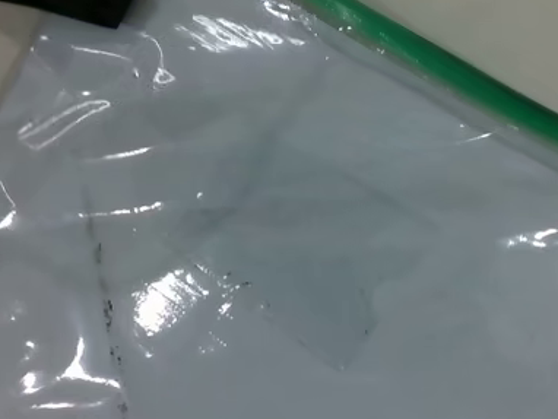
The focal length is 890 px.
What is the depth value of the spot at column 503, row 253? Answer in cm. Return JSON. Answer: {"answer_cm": 31.2}
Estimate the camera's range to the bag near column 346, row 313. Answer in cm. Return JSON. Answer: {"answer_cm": 32.4}
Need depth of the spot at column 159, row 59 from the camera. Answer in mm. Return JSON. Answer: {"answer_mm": 385}
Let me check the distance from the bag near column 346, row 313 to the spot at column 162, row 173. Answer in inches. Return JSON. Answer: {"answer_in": 3.9}
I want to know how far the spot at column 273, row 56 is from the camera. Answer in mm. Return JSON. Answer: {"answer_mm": 368}
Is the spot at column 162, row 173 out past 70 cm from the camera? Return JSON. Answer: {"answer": false}
